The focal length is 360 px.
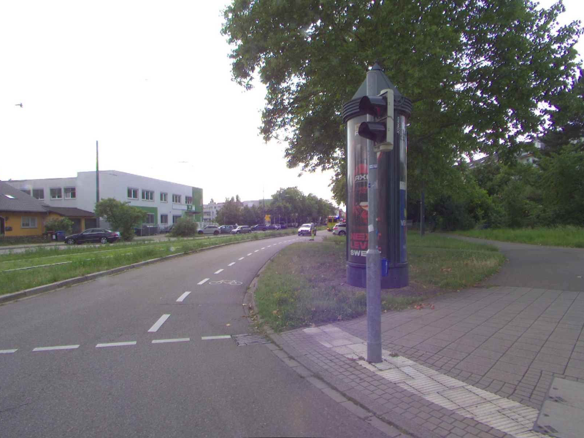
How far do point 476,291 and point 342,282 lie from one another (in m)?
3.26

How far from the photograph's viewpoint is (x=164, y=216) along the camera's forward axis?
212 feet

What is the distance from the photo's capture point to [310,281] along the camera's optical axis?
925 cm

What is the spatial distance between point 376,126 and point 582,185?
32498 millimetres

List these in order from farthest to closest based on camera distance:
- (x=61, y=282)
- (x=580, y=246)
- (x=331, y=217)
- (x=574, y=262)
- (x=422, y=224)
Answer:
(x=331, y=217)
(x=422, y=224)
(x=580, y=246)
(x=574, y=262)
(x=61, y=282)

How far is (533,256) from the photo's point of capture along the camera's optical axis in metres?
16.1

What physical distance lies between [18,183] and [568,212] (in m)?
70.0

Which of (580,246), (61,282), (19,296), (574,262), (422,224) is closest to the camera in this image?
(19,296)

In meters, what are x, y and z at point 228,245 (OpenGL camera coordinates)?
(-4.19, -1.71, -23.55)

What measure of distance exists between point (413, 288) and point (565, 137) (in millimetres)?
36588

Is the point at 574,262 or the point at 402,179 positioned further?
the point at 574,262

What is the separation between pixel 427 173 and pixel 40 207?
43584 mm

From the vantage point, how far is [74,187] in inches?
2091

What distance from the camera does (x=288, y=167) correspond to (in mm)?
24692

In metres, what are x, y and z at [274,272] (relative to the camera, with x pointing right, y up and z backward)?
(-0.51, -1.48, -10.33)

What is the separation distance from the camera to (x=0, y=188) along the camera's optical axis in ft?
134

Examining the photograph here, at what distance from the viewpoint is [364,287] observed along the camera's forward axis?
855cm

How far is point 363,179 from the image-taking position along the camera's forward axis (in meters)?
8.53

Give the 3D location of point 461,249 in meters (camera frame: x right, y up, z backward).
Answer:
(9.11, -1.57, -19.49)

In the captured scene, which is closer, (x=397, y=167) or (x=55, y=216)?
(x=397, y=167)

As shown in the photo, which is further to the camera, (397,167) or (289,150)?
(289,150)

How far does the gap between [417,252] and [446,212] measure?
97.4ft

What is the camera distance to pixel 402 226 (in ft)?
28.3
